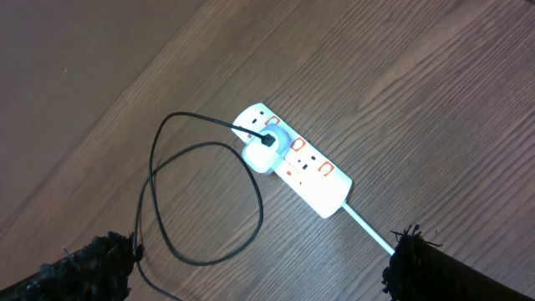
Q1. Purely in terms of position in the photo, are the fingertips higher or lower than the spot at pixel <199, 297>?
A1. higher

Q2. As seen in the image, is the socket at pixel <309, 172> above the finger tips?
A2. yes

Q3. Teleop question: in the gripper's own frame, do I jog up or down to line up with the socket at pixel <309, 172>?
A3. down

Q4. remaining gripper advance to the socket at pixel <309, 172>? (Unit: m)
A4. 0.262

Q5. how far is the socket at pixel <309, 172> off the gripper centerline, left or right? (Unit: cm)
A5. right 6.1

